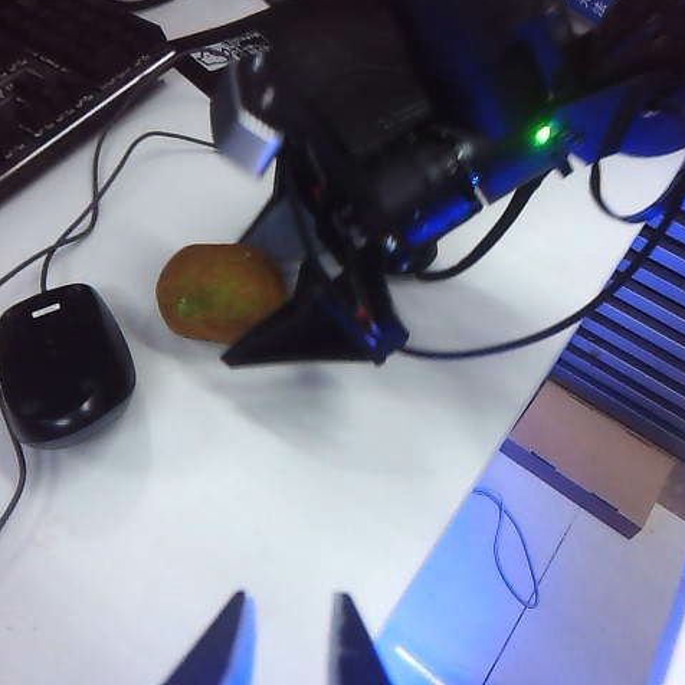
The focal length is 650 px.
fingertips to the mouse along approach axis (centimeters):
19
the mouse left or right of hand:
left
